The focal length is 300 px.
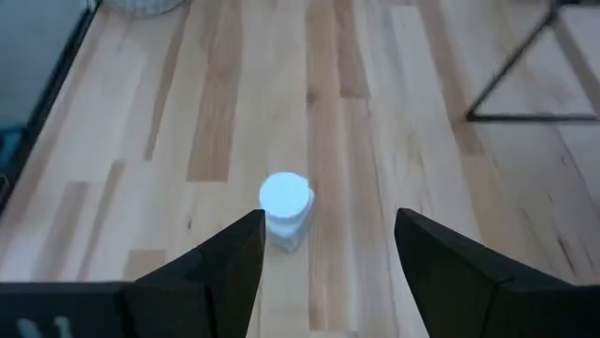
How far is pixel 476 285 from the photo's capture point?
6.4cm

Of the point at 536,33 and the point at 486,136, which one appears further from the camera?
the point at 486,136

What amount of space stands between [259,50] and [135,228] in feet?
0.914

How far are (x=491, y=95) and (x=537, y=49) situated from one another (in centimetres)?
12.5

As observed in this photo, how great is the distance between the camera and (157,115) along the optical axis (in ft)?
1.225

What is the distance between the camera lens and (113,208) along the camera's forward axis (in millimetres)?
317

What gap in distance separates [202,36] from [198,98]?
4.63 inches

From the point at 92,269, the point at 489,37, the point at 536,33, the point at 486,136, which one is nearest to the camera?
the point at 536,33

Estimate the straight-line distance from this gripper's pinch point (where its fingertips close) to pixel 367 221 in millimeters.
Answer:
213

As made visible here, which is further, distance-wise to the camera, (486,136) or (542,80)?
(542,80)

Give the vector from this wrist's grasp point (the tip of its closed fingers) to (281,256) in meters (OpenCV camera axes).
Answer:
(-0.032, 0.063, 0.186)

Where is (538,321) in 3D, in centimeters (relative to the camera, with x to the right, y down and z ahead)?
(3.8, 2.4, 4.9)

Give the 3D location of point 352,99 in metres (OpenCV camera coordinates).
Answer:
(0.061, -0.090, 0.386)

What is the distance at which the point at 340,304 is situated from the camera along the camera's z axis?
0.904 feet

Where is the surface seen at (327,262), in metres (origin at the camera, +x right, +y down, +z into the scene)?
(0.023, 0.087, 0.293)

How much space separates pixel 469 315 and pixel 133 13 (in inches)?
22.34

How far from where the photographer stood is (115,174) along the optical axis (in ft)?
1.102

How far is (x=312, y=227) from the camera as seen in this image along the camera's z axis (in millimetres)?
309

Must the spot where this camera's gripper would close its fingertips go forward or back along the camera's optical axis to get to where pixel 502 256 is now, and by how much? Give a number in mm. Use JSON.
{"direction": "back", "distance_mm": 39}

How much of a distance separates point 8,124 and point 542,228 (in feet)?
1.998

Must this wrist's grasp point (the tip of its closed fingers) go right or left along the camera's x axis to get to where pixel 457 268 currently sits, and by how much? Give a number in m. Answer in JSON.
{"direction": "right", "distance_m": 0.025}

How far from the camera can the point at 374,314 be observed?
27.2 centimetres

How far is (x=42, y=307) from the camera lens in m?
0.036

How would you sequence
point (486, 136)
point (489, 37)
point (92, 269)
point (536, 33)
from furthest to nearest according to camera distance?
point (489, 37) → point (486, 136) → point (92, 269) → point (536, 33)

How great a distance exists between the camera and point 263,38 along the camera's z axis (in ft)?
1.442

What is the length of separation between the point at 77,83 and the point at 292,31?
30.0cm

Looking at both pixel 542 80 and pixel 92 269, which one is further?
pixel 542 80
